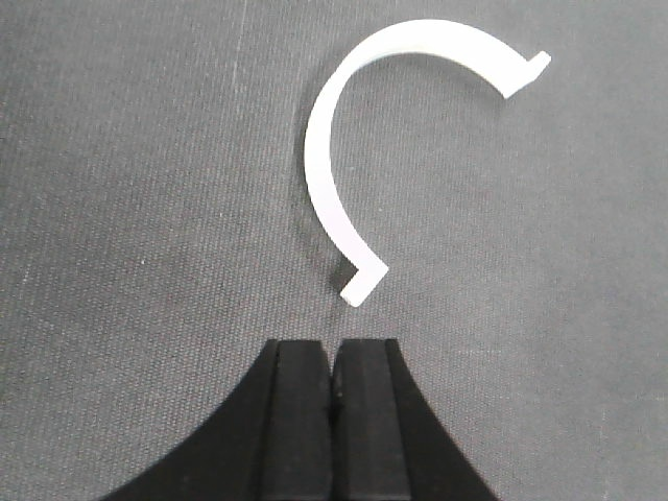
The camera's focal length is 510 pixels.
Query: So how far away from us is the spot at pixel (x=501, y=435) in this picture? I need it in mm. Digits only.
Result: 293
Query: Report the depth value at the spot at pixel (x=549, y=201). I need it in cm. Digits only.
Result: 32.4
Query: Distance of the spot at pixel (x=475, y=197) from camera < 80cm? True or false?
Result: True.
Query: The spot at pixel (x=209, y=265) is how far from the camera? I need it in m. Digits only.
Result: 0.251
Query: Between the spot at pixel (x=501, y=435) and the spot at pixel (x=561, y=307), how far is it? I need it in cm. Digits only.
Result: 8.6
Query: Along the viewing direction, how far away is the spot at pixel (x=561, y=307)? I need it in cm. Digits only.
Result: 31.7
